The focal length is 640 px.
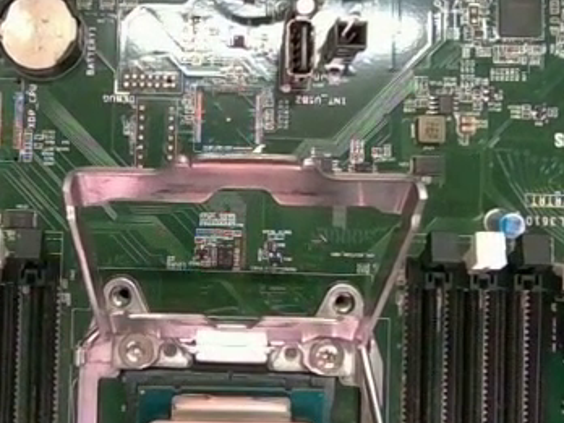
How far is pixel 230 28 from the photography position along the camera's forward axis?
0.16m

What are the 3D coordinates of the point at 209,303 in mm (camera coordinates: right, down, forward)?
(-18, 23, 161)

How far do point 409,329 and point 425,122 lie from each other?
52mm

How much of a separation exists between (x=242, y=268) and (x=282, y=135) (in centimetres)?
3.5

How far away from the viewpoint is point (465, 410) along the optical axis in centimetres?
16.5

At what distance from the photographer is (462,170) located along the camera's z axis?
0.556ft

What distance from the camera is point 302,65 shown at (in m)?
0.15

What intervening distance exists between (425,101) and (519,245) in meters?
0.04

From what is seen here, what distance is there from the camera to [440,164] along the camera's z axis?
168 mm

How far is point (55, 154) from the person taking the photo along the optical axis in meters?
0.16

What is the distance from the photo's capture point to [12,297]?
0.499 ft

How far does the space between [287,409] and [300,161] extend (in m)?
0.06

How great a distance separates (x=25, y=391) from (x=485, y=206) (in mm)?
125

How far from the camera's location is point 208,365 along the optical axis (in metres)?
0.16

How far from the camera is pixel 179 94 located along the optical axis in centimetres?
16.2

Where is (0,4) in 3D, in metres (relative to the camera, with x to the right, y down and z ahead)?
(-0.071, -0.052, 0.153)

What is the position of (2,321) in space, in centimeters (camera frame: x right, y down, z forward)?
(-7.0, 2.8, 15.2)

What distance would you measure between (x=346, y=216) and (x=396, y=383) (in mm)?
43
